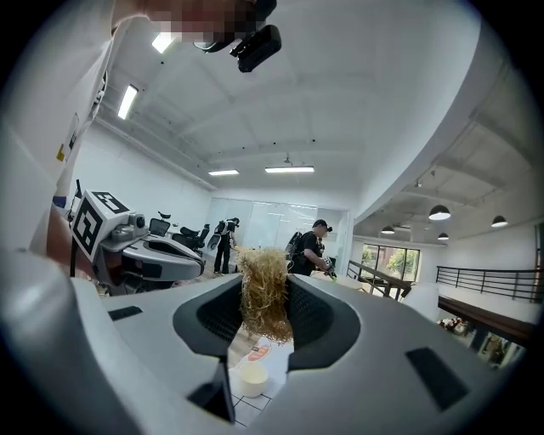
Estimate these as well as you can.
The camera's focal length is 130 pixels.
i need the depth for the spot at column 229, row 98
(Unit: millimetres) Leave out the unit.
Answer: 2196
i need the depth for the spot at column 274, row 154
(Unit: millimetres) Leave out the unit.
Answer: 3498
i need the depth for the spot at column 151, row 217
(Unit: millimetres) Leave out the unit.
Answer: 3465
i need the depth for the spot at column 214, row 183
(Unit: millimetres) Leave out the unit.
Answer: 5288
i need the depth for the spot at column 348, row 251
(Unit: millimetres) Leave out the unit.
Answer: 3012
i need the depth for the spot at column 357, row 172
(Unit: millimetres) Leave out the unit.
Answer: 3257
